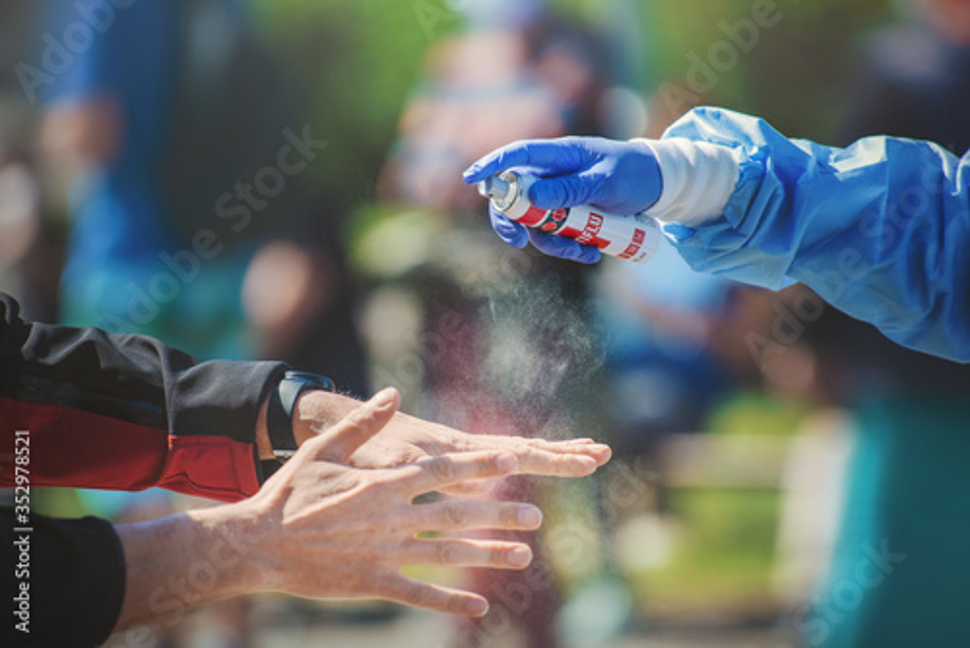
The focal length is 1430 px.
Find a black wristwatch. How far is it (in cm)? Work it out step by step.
Position in the image: (286, 416)
Opposite edges: (264, 478), (303, 373)
Size in pixels = √((303 - 264)² + (478 - 373)²) = 112 px
Actual size ≈ 7.5 cm
Distance = focal length × actual size / size in pixels = 1430 × 7.5 / 112 = 95.8 cm
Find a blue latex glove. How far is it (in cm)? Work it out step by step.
Position in the image: (573, 185)
Opposite edges: (468, 183), (658, 173)
Size in pixels = √((658 - 468)² + (183 - 173)²) = 190 px
Actual size ≈ 12.3 cm
Distance = focal length × actual size / size in pixels = 1430 × 12.3 / 190 = 92.6 cm
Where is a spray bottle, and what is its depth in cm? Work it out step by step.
Position in the image: (573, 220)
Opposite edges: (480, 187), (656, 247)
Size in pixels = √((656 - 480)² + (247 - 187)²) = 186 px
Actual size ≈ 12.3 cm
Distance = focal length × actual size / size in pixels = 1430 × 12.3 / 186 = 94.6 cm
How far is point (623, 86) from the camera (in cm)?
112.0
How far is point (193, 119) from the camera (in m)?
1.017
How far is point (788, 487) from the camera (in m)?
1.204
